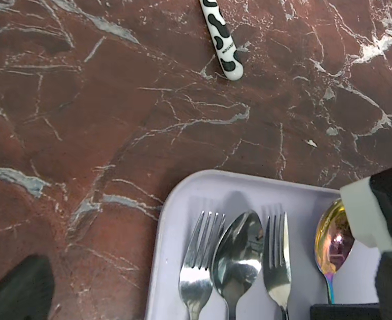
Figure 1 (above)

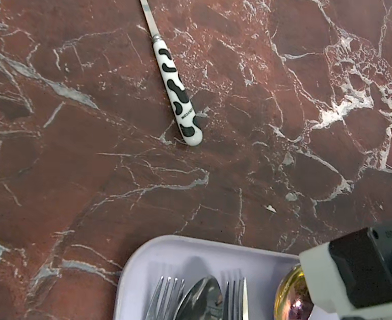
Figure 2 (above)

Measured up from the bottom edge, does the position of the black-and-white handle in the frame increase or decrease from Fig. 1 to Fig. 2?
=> decrease
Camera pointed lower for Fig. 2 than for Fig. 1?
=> no
